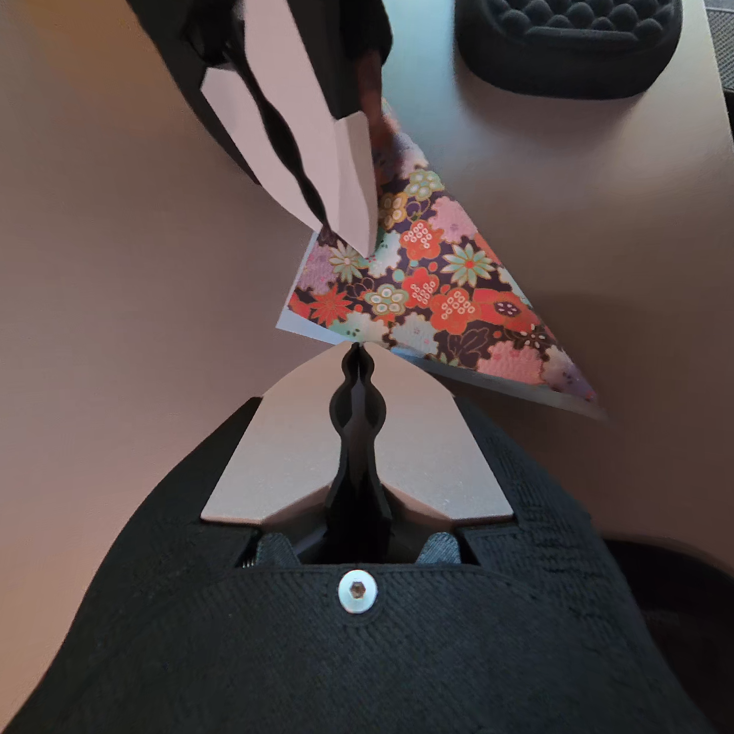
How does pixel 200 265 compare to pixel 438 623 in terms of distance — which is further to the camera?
pixel 200 265

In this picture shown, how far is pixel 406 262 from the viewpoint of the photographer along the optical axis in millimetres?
146

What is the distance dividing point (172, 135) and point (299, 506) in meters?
0.222

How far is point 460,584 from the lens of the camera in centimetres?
5.0

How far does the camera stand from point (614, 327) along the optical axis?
0.509 feet

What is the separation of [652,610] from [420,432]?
104 millimetres

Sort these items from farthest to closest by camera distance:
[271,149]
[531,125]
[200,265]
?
1. [531,125]
2. [200,265]
3. [271,149]

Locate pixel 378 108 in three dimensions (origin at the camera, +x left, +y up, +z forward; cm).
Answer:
(-0.4, 10.2, 12.9)

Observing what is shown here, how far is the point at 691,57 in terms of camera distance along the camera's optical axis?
0.204 m

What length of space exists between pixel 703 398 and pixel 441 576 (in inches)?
6.65

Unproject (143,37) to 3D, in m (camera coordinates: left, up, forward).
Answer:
(0.142, 0.209, 0.204)

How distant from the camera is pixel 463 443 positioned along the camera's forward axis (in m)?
0.080

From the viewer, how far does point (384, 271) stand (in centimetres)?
15.0

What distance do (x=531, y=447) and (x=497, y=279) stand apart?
7.2 centimetres

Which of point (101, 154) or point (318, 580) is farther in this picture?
point (101, 154)

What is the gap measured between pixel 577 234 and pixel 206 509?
0.657 ft

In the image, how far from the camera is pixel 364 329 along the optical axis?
15.0cm

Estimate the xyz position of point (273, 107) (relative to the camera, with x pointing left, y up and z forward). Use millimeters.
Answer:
(37, 103, 128)

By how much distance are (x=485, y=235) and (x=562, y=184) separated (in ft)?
0.181

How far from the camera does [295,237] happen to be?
166 millimetres

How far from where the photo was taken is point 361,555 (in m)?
0.126

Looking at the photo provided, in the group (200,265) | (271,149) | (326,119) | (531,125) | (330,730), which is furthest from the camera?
(531,125)

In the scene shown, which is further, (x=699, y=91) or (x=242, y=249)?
(x=699, y=91)
